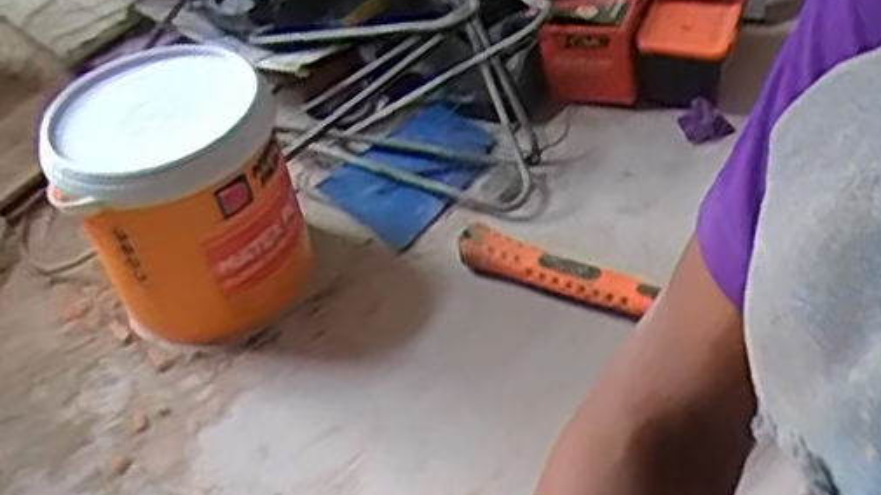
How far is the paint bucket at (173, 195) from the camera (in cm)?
77.6
